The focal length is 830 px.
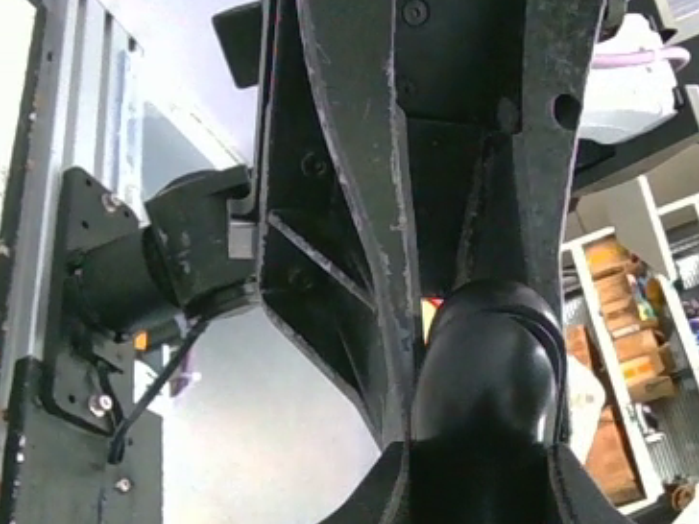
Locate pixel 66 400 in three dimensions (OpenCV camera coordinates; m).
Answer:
(-0.168, 0.085, 0.531)

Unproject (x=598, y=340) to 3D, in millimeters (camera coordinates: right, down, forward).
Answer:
(1249, 391, 3996)

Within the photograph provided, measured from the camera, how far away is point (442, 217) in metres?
0.215

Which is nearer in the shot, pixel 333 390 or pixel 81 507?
pixel 81 507

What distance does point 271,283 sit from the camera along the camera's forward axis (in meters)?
0.210

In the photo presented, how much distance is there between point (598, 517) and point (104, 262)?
51.3 cm

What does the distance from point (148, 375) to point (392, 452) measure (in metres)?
0.529

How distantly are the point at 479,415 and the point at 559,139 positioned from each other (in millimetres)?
86

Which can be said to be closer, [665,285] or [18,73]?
[18,73]

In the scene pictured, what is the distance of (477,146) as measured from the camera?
209mm

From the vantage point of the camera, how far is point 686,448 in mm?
3677

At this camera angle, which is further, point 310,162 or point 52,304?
point 52,304

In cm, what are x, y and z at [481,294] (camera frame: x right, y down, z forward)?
(2.3, 0.6, 14.2)

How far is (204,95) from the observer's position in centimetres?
89.6

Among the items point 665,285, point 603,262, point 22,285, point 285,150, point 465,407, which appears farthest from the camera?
point 603,262

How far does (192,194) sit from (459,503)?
0.430 m

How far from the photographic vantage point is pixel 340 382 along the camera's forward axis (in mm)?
192

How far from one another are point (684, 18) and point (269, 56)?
738mm

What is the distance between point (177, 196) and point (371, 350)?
1.225 feet

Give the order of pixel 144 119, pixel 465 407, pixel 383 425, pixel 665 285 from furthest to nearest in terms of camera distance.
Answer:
pixel 665 285 > pixel 144 119 > pixel 383 425 > pixel 465 407

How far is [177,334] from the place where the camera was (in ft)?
2.246

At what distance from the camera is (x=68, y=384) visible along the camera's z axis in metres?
0.538

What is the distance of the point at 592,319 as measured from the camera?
4.068m
